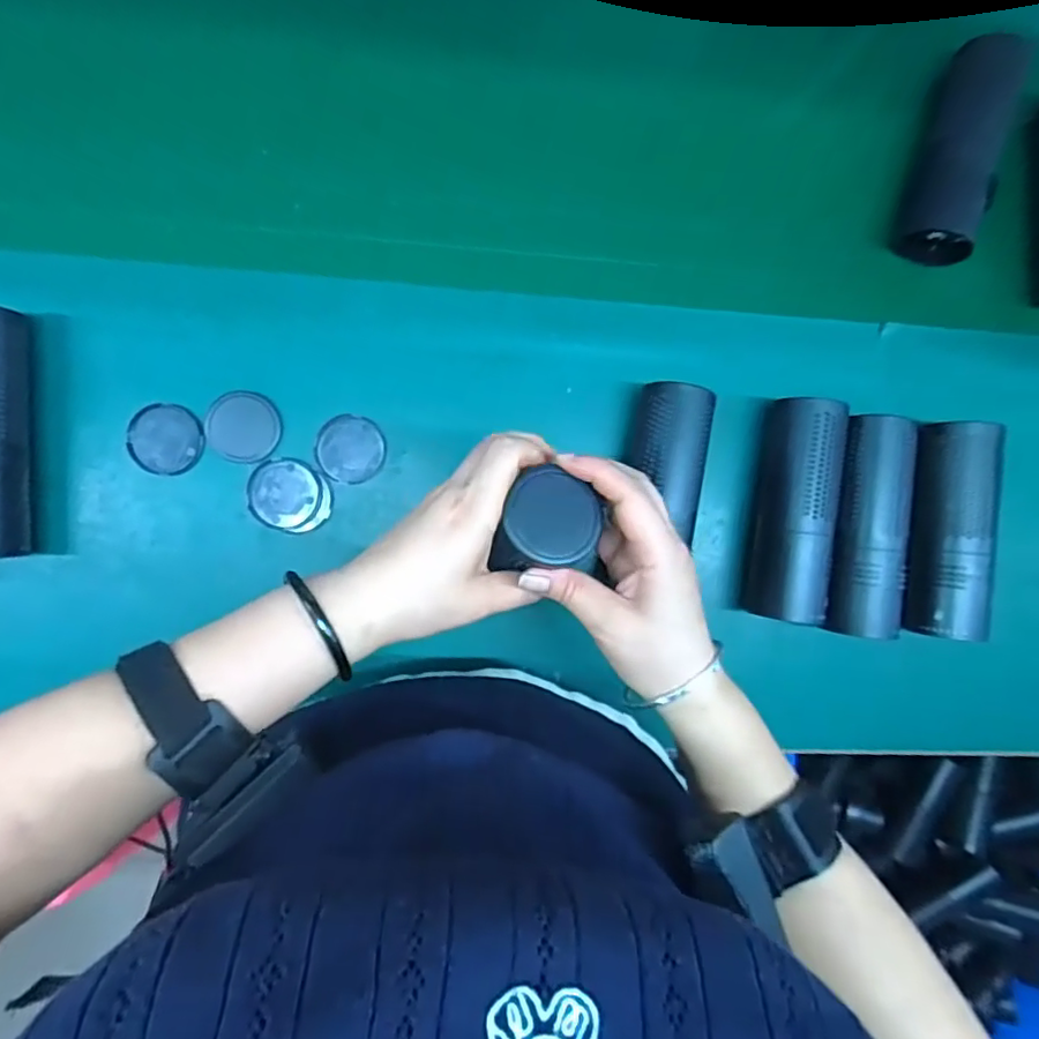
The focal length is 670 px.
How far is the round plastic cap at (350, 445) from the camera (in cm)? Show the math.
Edges: (314, 449), (386, 449)
Real size ≈ 5.4 cm
Size in the image = 386 - 314 = 72 px
Depth = focal length × real size / size in the image = 670 × 5.4 / 72 = 50.3 cm
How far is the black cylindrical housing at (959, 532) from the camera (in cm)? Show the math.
Edges: (963, 420), (945, 639)
Real size ≈ 17.1 cm
Size in the image = √((963 - 945)² + (639 - 420)²) = 220 px
Depth = focal length × real size / size in the image = 670 × 17.1 / 220 = 52.1 cm
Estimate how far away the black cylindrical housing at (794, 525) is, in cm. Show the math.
Edges: (808, 398), (780, 620)
Real size ≈ 17.0 cm
Size in the image = √((808 - 780)² + (620 - 398)²) = 224 px
Depth = focal length × real size / size in the image = 670 × 17.0 / 224 = 50.8 cm
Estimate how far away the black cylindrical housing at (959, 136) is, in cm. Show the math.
Edges: (996, 33), (925, 266)
Real size ≈ 18.9 cm
Size in the image = √((996 - 925)² + (266 - 33)²) = 244 px
Depth = focal length × real size / size in the image = 670 × 18.9 / 244 = 51.9 cm
